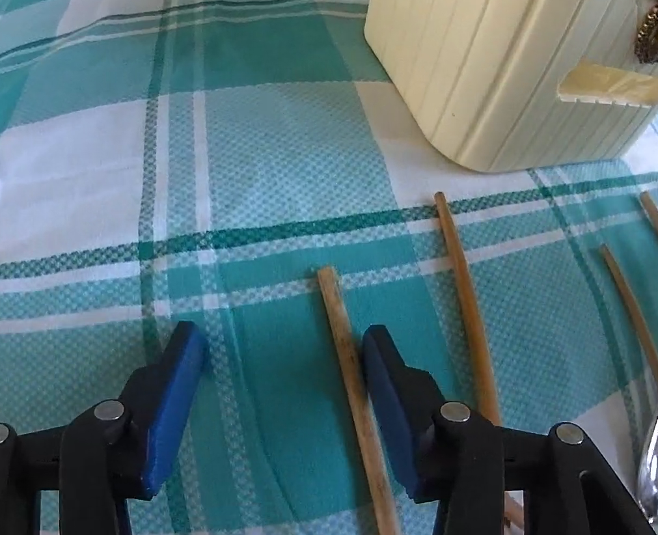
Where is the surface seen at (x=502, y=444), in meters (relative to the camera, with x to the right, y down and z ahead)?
(0.033, 0.033, 0.064)

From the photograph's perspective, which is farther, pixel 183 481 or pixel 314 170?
pixel 314 170

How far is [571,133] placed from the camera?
0.503 ft

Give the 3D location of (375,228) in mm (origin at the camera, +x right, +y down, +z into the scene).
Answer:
(17, -14, 146)

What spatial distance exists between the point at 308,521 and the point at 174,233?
0.105 m

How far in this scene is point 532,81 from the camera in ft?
0.394

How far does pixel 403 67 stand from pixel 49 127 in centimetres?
17.2

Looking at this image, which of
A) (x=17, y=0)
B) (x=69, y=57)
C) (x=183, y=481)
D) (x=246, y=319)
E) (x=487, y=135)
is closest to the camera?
(x=183, y=481)

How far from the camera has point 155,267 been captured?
0.127 metres

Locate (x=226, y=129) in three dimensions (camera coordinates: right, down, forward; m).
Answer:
(-0.042, -0.058, 0.158)

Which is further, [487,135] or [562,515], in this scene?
[487,135]

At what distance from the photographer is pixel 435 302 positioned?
13.7cm

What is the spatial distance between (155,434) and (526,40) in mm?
152

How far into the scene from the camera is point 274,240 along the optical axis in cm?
13.9

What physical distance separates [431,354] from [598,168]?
0.156m

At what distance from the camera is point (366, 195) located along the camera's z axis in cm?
15.2

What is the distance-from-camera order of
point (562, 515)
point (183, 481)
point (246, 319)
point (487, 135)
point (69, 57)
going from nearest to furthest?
point (562, 515) < point (183, 481) < point (246, 319) < point (487, 135) < point (69, 57)

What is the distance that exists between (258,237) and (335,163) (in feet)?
0.151

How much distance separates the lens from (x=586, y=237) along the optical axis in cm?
16.1

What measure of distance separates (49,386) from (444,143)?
17.8 cm

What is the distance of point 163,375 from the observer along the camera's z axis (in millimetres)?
88

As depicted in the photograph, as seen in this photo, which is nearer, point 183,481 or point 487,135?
point 183,481

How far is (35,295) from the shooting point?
0.115 metres
